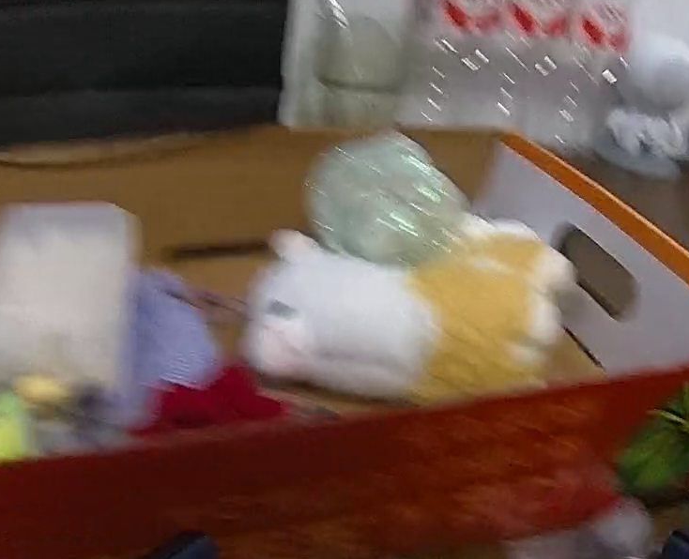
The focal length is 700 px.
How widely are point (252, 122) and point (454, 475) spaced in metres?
0.352

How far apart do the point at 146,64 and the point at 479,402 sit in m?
0.371

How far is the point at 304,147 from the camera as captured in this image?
366 mm

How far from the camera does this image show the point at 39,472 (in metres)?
0.143

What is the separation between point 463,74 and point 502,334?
0.377 metres

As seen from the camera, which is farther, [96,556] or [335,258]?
[335,258]

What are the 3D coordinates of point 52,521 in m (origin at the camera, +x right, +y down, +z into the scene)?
(-0.072, 0.056, 0.151)

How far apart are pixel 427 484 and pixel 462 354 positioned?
7.5 cm

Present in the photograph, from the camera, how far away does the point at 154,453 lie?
150mm

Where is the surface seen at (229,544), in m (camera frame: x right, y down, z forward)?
(-0.032, 0.069, 0.174)

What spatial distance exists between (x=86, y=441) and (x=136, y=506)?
0.077 metres

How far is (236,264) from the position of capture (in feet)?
1.226

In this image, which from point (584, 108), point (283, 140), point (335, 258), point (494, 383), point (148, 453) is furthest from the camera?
point (584, 108)

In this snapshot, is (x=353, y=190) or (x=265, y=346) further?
(x=353, y=190)

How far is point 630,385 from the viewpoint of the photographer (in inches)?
7.46

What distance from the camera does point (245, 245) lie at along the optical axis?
0.384 metres

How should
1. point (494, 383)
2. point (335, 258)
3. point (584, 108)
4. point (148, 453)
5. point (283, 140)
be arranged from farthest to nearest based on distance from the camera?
point (584, 108)
point (283, 140)
point (335, 258)
point (494, 383)
point (148, 453)

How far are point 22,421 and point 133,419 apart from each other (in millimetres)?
44

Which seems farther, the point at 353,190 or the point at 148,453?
the point at 353,190

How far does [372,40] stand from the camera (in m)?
0.567

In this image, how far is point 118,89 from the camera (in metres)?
0.455

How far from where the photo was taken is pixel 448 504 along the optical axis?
192 mm

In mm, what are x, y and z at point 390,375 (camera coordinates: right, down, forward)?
(17, 36, 259)
